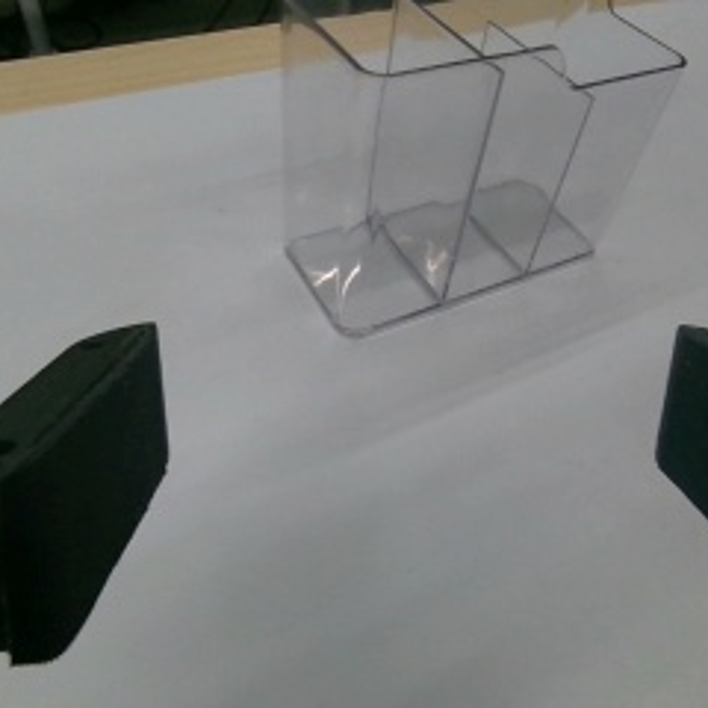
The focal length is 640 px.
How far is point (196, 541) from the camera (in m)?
0.18
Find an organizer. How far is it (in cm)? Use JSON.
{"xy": [473, 107], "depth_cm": 18.2}
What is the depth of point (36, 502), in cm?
7.0
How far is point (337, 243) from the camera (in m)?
0.21
